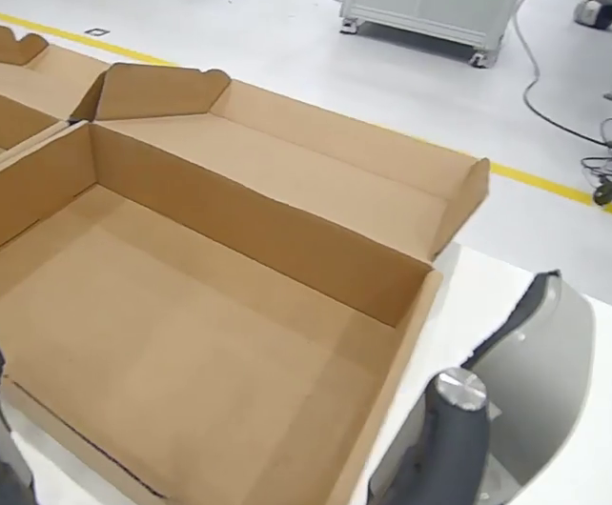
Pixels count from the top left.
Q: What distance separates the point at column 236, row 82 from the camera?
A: 23.2 inches
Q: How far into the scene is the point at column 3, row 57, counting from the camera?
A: 23.4 inches
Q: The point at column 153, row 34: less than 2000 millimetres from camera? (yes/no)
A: no
